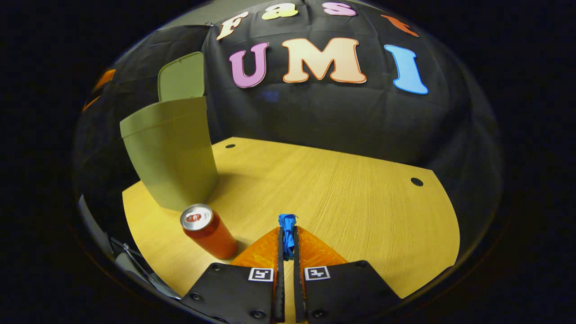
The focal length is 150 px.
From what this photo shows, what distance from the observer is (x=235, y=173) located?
48.2 centimetres

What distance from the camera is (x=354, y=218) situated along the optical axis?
292 mm

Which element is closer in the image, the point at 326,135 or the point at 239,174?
the point at 239,174

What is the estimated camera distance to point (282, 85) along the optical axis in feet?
1.897

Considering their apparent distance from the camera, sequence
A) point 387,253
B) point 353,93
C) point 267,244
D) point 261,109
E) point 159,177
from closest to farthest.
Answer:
point 267,244 < point 387,253 < point 159,177 < point 353,93 < point 261,109

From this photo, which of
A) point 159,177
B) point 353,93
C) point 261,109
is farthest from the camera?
point 261,109

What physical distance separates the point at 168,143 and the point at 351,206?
16.42 inches

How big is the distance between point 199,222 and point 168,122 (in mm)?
198

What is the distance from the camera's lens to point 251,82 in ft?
2.027

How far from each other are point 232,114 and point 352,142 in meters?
0.696

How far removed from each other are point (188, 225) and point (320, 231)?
23.2cm

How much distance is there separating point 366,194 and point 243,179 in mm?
362

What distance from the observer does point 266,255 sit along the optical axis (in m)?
0.092

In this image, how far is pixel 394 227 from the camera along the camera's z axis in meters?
0.247

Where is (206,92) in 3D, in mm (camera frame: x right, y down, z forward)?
(-532, -644, 740)

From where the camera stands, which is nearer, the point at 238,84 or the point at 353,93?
the point at 353,93

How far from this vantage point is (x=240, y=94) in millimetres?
685

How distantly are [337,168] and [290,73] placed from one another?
53.2cm

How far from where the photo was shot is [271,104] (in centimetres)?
66.1

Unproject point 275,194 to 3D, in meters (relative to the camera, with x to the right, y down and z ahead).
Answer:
(-0.026, 0.053, 0.378)

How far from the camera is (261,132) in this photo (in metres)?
0.787

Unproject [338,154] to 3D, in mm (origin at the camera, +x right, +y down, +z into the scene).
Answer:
(230, -110, 610)
